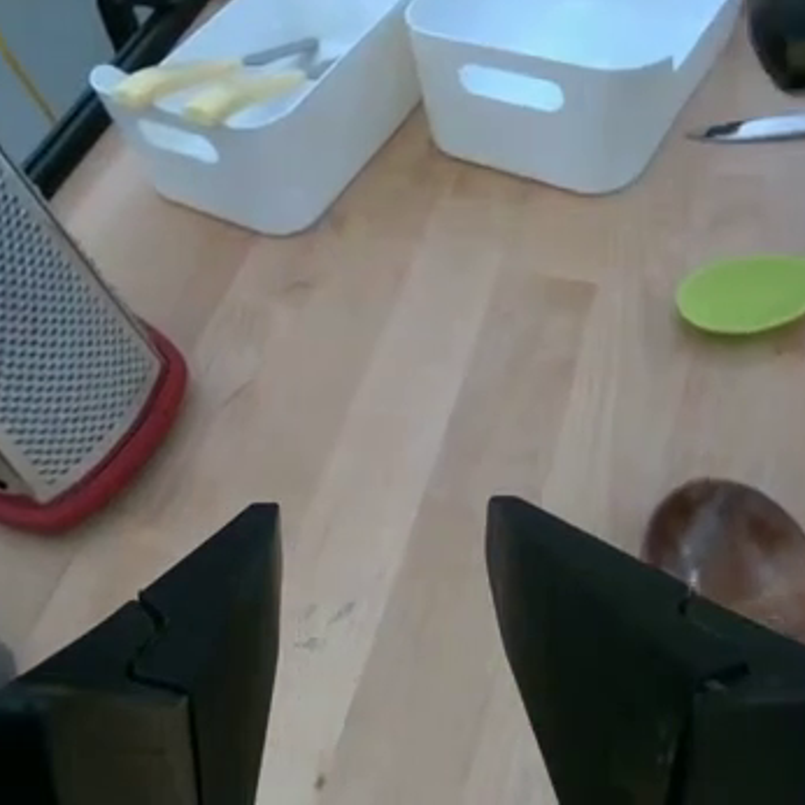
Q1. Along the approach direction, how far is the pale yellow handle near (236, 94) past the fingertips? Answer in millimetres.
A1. 312mm

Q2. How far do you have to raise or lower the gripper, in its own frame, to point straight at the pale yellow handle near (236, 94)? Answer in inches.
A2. 2.7in up

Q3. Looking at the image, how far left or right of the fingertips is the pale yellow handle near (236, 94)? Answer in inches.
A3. 1.8in to the left

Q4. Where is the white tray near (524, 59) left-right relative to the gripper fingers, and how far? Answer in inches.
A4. 3.6in to the right

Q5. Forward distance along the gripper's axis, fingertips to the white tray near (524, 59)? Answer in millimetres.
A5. 291mm

